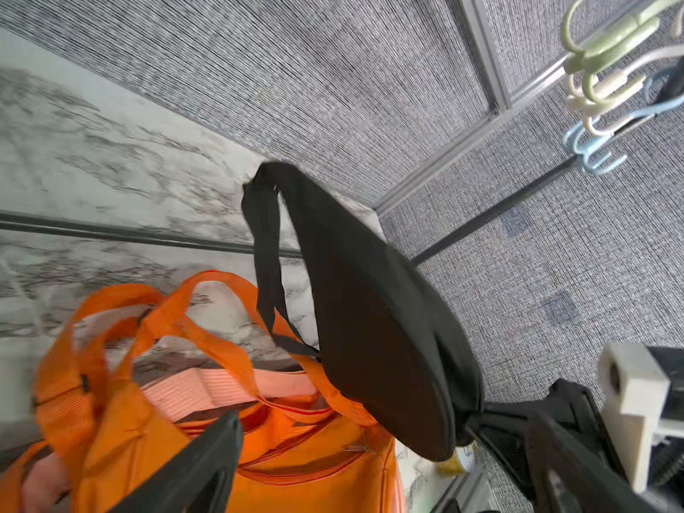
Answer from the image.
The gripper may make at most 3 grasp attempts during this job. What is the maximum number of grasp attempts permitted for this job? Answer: The maximum permitted is 3 grasp attempts.
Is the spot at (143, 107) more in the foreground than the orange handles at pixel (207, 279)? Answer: No
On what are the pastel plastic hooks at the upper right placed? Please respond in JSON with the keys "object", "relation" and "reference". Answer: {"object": "pastel plastic hooks", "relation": "on", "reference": "dark rod"}
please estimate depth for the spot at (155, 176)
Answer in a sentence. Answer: The spot at (155, 176) sits about 42.4 cm away.
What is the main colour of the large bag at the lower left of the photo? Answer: Orange
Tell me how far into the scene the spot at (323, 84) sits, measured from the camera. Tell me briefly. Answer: About 56.7 cm.
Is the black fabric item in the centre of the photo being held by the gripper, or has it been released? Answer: Held by the gripper
